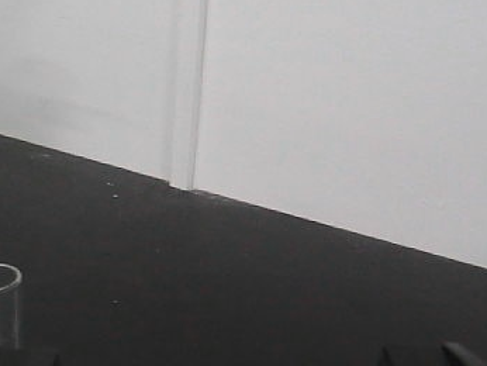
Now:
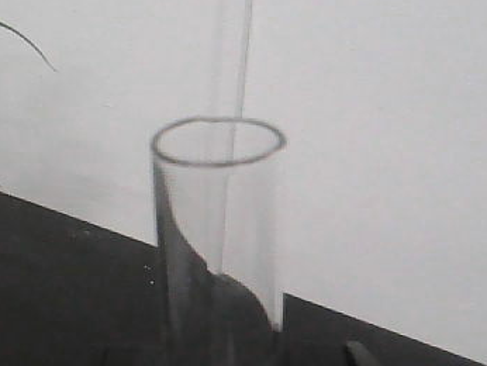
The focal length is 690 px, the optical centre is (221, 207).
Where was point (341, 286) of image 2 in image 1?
[313, 192]
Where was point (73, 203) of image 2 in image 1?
[31, 127]
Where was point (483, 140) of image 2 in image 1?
[458, 19]
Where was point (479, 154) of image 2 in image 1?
[454, 35]
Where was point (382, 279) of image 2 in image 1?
[355, 180]
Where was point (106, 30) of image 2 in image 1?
out of view
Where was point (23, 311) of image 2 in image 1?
out of view
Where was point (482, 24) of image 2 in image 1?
out of view
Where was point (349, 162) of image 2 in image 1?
[320, 56]
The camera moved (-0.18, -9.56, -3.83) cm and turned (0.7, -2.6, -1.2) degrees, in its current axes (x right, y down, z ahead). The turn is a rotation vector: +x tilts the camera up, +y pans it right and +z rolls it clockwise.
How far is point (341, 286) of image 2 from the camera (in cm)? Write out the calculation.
Same point in image 1: (313, 192)
Lens distortion: small
Corrected for the turn = (313, 192) rotated by (-0.7, 2.6, 1.2) degrees = (345, 203)
Parallax in y = 203 - 286 = -83 px
Pixels from centre = 203 - 207 = -4 px
Depth = (focal length × move down - pixels from centre × move ahead) / parallax = (690 × (-9.56) - (-4) × (-3.83)) / (-83) = (-6596.4 - 15.32) / (-83) = -6611.72 / (-83) = 79.7 cm
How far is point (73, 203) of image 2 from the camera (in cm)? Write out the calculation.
Same point in image 1: (31, 127)
Lens distortion: small
Corrected for the turn = (31, 127) rotated by (-0.7, 2.6, 1.2) degrees = (66, 133)
Parallax in y = 133 - 203 = -70 px
Pixels from centre = 133 - 207 = -74 px
Depth = (focal length × move down - pixels from centre × move ahead) / parallax = (690 × (-9.56) - (-74) × (-3.83)) / (-70) = (-6596.4 - 283.42) / (-70) = -6879.82 / (-70) = 98.3 cm
